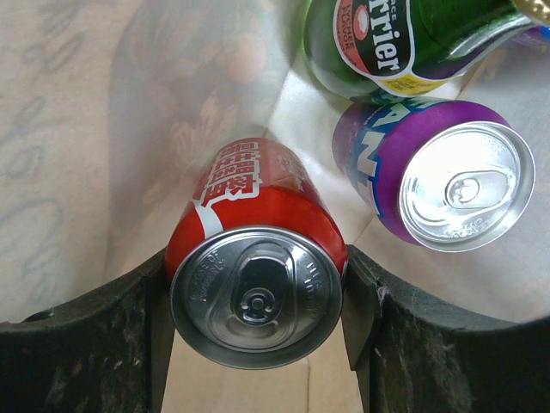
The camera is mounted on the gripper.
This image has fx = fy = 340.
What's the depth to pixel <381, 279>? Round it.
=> 4 inches.
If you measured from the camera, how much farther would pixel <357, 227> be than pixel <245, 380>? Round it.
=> 2 inches.
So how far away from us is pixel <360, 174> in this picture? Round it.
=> 6 inches.
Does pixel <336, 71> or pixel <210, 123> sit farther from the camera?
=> Pixel <210, 123>.
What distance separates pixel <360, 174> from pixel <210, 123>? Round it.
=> 3 inches.
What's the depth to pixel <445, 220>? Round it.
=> 5 inches.
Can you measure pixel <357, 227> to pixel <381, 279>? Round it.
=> 6 inches.
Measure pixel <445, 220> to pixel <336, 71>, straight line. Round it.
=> 3 inches.
